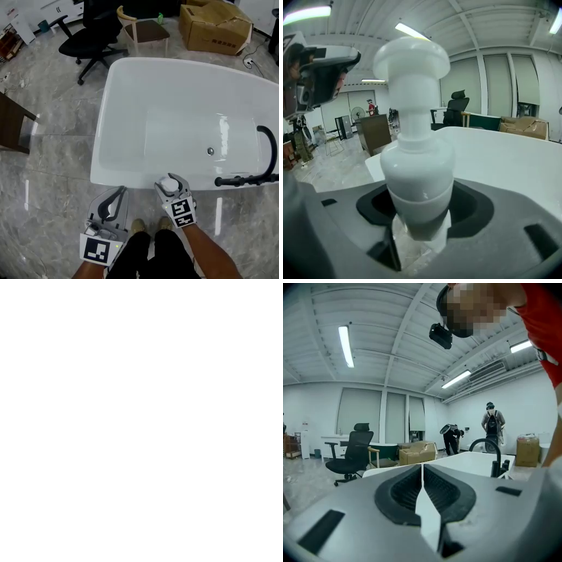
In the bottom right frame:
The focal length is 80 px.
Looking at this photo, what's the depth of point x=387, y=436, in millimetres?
About 2980 millimetres.

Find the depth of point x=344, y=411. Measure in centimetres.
I'd estimate 228.9 centimetres.

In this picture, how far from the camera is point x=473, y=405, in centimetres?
318.3 centimetres from the camera.

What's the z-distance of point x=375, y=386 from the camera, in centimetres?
It's about 286.3 centimetres away.

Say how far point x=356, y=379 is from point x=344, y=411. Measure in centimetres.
127.9 centimetres or so.

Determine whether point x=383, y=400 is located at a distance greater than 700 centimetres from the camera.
no

